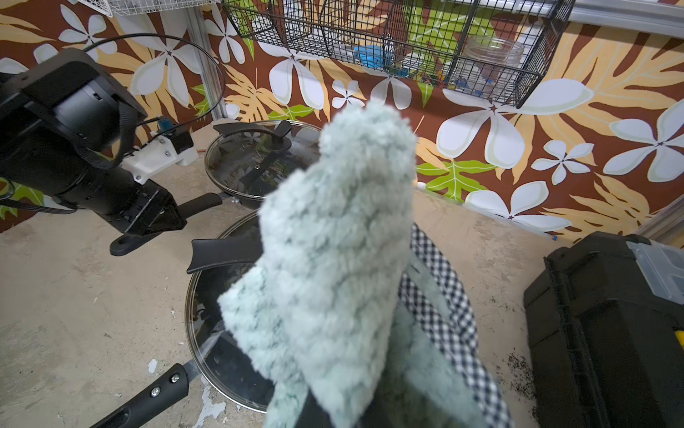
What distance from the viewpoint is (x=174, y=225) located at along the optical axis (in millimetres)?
372

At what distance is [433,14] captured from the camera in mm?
461

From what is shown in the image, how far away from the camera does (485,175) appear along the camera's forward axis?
0.597 metres

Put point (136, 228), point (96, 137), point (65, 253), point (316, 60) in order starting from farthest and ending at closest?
point (316, 60), point (65, 253), point (136, 228), point (96, 137)

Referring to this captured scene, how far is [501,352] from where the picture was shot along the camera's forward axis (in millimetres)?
394

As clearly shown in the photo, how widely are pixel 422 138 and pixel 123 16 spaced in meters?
0.765

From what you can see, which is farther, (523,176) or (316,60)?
(316,60)

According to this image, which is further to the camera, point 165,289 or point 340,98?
point 340,98

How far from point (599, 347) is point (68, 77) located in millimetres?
594

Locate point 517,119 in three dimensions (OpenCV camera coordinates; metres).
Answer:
(0.364, -0.184, 0.502)

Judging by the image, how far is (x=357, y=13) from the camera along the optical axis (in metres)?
0.516

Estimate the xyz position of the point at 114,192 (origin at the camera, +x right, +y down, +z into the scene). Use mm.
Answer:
(-263, -23, 274)

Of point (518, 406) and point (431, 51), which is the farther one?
point (431, 51)

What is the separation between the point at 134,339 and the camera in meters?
0.364

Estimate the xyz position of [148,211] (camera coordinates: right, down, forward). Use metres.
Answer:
(-0.244, -0.003, 0.300)

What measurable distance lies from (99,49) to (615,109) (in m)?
1.059

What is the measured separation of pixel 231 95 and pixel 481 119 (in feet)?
2.522

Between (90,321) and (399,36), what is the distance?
737 mm

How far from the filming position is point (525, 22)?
408mm

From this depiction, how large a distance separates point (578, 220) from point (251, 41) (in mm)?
934

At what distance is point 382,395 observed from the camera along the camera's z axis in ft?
0.216

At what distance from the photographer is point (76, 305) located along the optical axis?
390mm

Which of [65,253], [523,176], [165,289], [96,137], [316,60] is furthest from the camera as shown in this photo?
[316,60]
